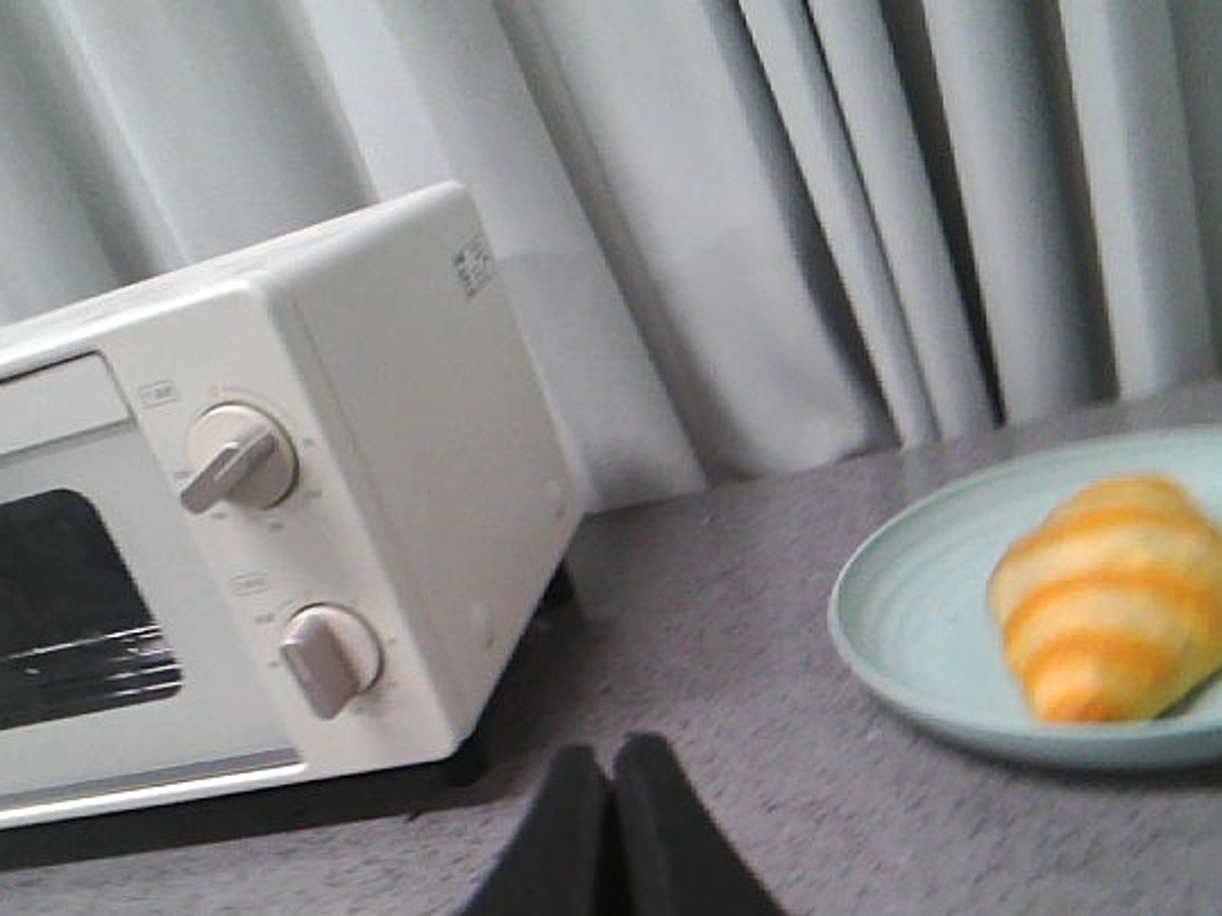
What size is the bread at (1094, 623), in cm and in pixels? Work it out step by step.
True size ≈ 7.8 cm
Edge pixels: (1021, 682), (1216, 526)
Apparent size = √((1216 - 1021)² + (682 - 526)²) = 250 px
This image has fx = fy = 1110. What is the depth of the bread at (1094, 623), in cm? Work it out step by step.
Depth = focal length × true size / apparent size = 1110 × 7.8 / 250 = 34.6 cm
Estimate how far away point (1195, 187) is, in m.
0.576
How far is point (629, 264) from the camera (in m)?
0.653
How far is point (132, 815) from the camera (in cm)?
50.2
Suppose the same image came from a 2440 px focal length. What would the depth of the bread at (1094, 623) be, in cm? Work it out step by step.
Depth = focal length × true size / apparent size = 2440 × 7.8 / 250 = 76.1 cm
